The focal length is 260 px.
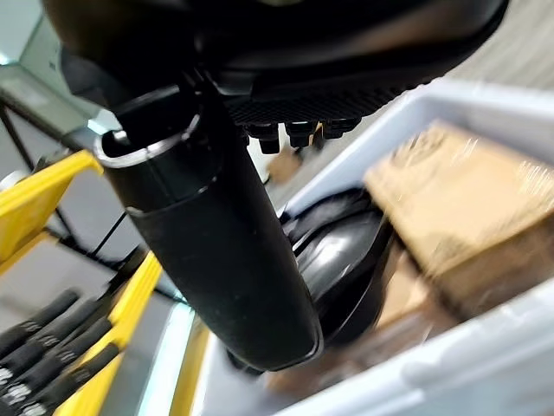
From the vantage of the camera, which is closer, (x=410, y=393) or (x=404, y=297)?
(x=410, y=393)

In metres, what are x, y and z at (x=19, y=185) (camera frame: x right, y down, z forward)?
(-0.692, -0.079, 0.693)

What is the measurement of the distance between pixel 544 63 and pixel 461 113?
0.870 metres

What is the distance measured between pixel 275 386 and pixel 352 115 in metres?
0.419

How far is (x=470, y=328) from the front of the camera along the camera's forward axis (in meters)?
0.165

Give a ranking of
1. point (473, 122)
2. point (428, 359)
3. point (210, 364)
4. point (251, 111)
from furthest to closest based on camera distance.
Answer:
point (210, 364) > point (473, 122) > point (428, 359) > point (251, 111)

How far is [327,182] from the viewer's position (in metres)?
0.508

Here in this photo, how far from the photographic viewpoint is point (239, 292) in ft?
0.225

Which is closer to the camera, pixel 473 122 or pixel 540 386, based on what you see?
pixel 540 386

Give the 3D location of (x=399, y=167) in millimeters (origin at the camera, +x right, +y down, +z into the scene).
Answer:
(187, -71, 393)

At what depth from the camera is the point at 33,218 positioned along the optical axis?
807 millimetres

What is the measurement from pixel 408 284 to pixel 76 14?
34.9cm

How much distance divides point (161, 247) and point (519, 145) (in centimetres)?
35.9

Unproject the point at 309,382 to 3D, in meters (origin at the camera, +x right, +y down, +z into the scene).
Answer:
(0.048, 0.241, 0.371)

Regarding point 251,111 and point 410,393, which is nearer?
point 251,111

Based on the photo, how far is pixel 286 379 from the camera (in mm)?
374

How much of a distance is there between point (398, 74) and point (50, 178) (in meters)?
1.006

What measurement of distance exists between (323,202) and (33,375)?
44.7cm

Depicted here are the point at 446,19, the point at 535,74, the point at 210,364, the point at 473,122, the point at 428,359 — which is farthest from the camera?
the point at 535,74

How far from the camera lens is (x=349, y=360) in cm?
34.4

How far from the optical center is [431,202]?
308 mm

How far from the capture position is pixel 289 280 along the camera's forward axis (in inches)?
3.02

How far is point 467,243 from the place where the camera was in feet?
0.805
